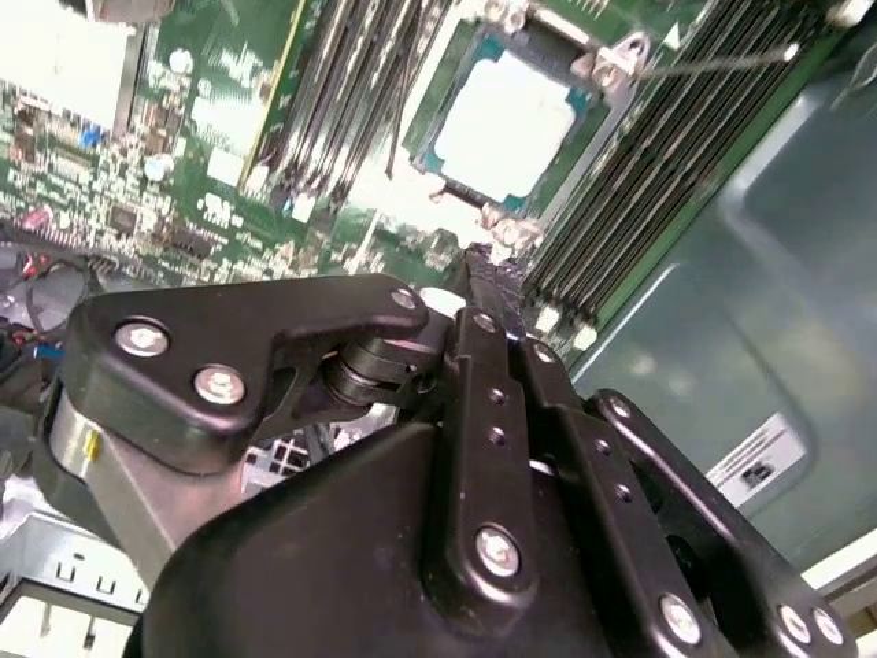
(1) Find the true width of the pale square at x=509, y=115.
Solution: ~0.043 m
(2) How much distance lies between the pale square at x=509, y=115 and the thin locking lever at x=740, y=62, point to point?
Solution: ~0.085 m
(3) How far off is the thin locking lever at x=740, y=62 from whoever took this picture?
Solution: ~0.194 m
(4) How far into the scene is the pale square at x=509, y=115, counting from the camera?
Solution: ~0.203 m
